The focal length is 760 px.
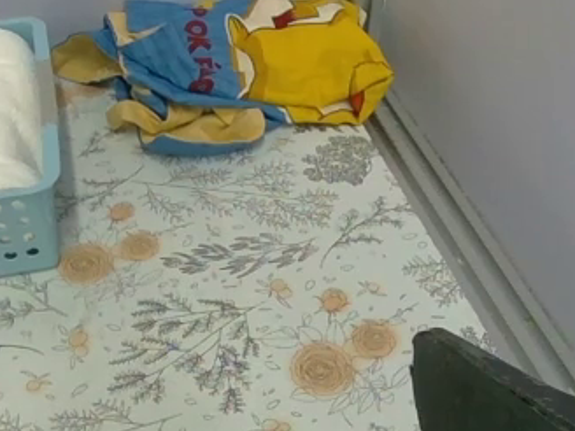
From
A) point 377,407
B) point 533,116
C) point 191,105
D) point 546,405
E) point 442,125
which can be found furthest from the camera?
point 442,125

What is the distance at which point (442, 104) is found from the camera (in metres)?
0.648

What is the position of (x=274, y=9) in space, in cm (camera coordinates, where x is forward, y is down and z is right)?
(69.0, -18.3, -1.4)

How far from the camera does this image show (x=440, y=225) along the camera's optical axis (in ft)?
1.884

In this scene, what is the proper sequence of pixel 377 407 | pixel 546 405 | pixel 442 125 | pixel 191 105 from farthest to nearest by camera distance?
1. pixel 442 125
2. pixel 191 105
3. pixel 377 407
4. pixel 546 405

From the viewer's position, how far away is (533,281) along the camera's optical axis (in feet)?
1.782

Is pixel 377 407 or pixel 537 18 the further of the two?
pixel 537 18

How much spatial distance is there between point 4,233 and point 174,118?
0.588 ft

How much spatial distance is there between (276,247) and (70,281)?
14.6cm

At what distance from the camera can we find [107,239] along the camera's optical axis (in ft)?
1.776

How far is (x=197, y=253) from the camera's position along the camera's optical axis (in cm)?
53.7

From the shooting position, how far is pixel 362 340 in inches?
19.37

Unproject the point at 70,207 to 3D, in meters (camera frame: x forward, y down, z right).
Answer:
(0.562, -0.006, -0.165)

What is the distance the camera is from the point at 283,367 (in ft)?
1.554

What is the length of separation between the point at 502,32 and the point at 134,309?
0.317 m

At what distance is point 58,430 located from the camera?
0.433m

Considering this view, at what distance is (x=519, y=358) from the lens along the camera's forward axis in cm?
49.3

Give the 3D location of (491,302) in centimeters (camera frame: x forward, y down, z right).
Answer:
(52.4, 5.9, 13.4)

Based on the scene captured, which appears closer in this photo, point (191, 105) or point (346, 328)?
point (346, 328)

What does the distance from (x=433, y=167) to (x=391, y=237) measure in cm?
9.2

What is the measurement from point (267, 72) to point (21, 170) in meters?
0.238

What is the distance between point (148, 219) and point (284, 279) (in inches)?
4.50

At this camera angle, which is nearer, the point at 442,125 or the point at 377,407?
the point at 377,407
